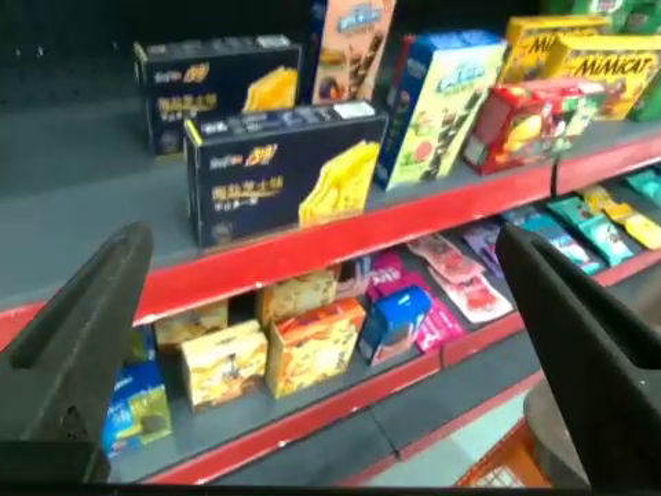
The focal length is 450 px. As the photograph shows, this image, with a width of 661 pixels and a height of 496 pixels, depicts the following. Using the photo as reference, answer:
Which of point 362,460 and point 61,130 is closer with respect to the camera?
point 61,130

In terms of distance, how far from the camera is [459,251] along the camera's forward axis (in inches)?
38.57

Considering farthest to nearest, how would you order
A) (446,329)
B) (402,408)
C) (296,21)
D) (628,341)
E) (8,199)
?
(402,408) → (446,329) → (296,21) → (8,199) → (628,341)

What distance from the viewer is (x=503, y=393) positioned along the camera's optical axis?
123.1cm

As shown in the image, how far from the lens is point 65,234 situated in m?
0.348

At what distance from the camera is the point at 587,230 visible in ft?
3.506

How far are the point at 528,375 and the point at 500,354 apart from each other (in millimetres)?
84

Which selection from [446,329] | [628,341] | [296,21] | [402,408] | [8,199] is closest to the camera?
[628,341]

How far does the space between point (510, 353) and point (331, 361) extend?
787mm

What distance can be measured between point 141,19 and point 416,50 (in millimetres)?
301

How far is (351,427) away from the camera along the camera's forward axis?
107.5cm

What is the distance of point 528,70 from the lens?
0.591m

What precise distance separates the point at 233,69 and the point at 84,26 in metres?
0.173

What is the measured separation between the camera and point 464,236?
1.015m

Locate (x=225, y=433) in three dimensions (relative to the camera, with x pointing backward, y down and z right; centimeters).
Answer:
(-67.7, 28.2, -16.2)

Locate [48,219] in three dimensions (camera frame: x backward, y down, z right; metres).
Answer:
(-0.356, -0.023, -0.234)

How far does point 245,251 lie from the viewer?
37.5cm

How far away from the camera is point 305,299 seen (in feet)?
2.204

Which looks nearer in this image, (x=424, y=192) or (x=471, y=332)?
(x=424, y=192)

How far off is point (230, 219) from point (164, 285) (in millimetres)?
74

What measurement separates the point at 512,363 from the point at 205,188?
3.909ft

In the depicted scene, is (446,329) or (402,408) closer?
(446,329)

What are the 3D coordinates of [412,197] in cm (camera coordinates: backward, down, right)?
(-45.9, -5.0, 8.0)
